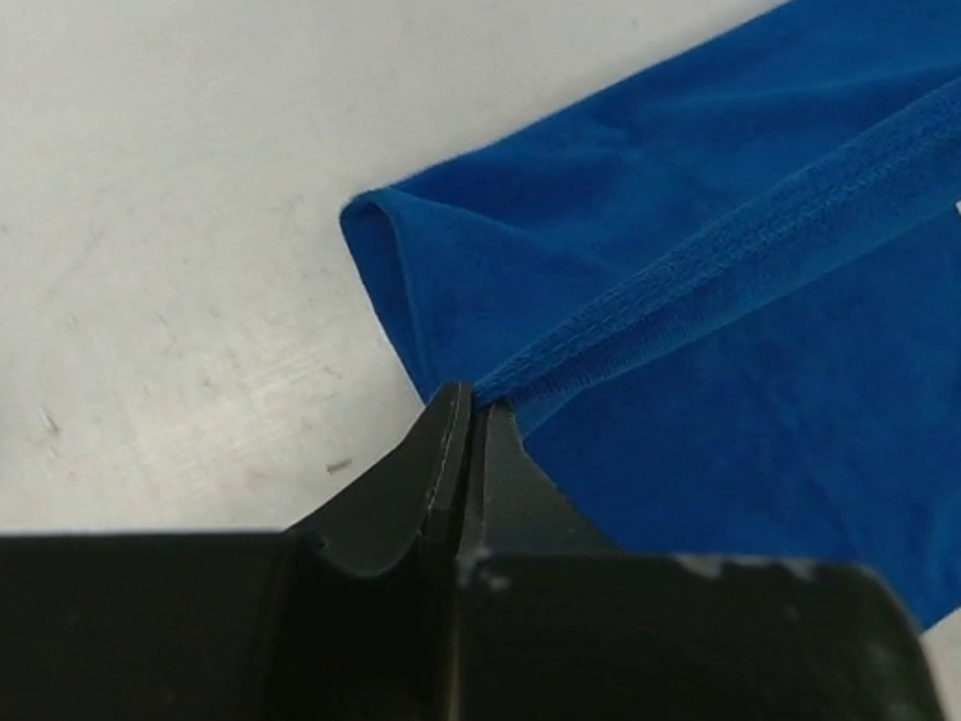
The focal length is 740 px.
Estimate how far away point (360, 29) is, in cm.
35.1
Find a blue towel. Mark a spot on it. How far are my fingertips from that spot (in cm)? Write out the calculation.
Where the fingertips would meet: at (473, 407), depth ≈ 14.9 cm
Blue towel: at (795, 362), depth ≈ 36.8 cm
Forward = object depth − fingertip depth = 36.8 − 14.9 = 21.9 cm
Right of the fingertips ≈ 15.4 cm
Down from the fingertips ≈ 0.3 cm
Total distance = √(forward² + right² + down²) = √(21.9² + 15.4² + 0.3²) = 26.8 cm
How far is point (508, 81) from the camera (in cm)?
36.1
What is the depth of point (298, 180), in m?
0.342
